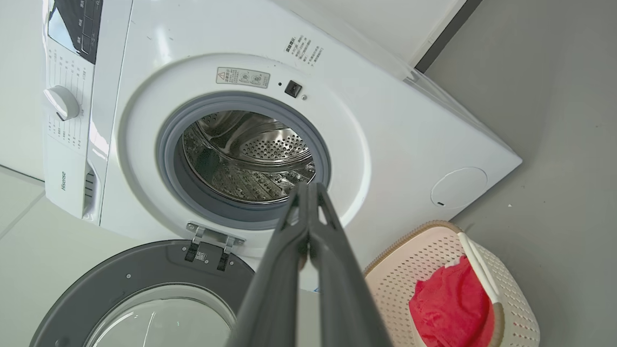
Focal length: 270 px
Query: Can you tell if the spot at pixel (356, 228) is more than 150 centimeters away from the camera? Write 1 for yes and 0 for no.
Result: 0
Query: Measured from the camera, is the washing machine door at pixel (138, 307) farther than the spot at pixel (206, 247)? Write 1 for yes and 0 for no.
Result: 0
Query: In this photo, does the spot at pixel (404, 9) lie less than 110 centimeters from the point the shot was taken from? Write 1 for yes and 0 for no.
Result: 1
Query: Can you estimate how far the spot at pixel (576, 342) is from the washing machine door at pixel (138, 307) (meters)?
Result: approximately 0.742 meters
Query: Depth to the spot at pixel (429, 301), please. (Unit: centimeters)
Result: approximately 51.3 centimeters
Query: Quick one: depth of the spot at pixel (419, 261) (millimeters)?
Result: approximately 588 millimeters
